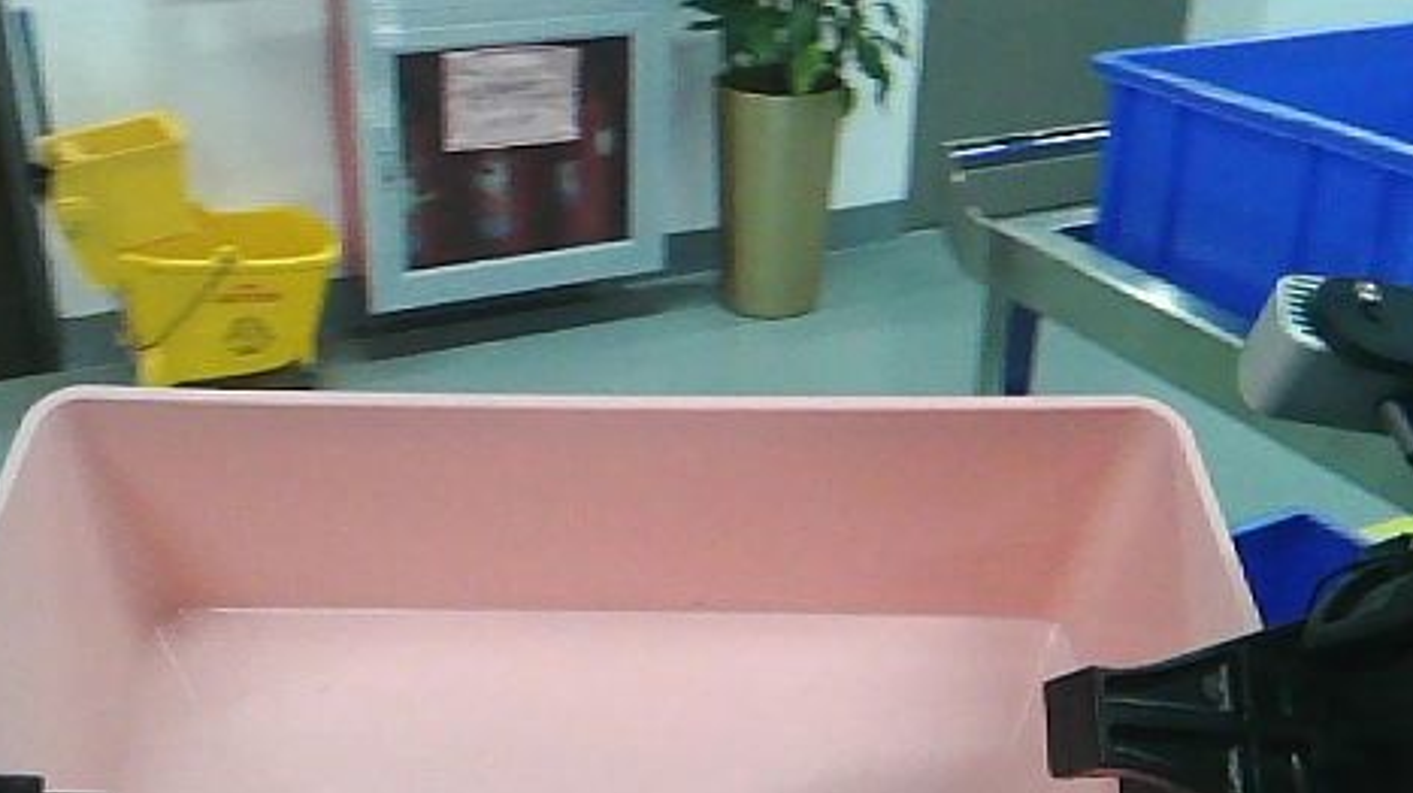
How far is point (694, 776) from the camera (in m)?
0.45
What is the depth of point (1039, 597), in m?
0.48
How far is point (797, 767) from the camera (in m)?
0.45
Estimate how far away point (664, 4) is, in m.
3.21
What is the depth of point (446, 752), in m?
0.45
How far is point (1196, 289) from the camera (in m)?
1.22
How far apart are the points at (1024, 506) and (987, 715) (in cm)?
6.8
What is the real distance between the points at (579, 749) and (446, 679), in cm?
4.9
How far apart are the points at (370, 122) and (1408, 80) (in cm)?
215.2
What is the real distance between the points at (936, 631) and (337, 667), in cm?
19.3
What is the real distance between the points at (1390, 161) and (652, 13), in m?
2.32
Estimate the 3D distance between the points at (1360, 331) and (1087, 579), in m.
0.18
